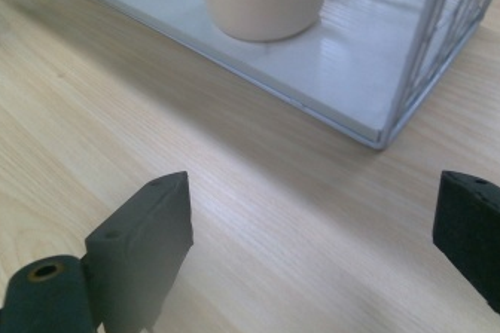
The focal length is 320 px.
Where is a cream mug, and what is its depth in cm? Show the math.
Position in the image: (259, 17)
Opposite edges: (210, 16), (317, 16)
Span in pixels = 317 - 210 = 107 px
True span ~ 7.4 cm
Depth = focal length * true span / span in pixels = 320 * 7.4 / 107 = 22.1 cm
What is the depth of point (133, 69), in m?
0.236
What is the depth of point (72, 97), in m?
0.222
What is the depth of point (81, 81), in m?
0.231
